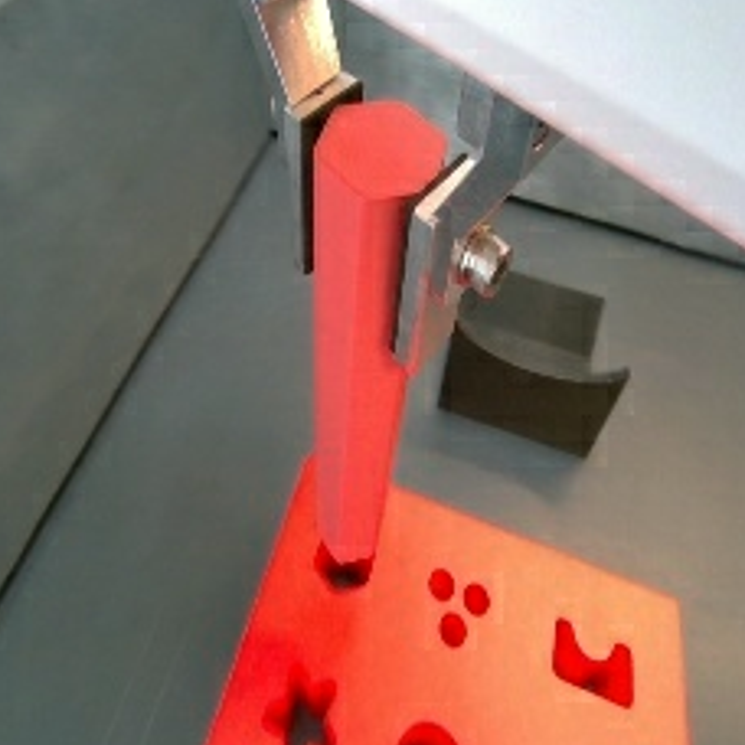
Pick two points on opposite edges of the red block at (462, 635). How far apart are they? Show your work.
Actual size ≈ 23.9 cm
Endpoints: (246, 635), (678, 635)
Size in pixels = 678 - 246 = 432 px
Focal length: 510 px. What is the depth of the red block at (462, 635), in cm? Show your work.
Distance from the camera = focal length * actual size / size in pixels = 510 * 23.9 / 432 = 28.2 cm
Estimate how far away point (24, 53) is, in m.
0.38
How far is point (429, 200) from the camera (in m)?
0.12
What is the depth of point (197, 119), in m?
0.52
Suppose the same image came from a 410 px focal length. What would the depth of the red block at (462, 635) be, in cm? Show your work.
Distance from the camera = focal length * actual size / size in pixels = 410 * 23.9 / 432 = 22.7 cm
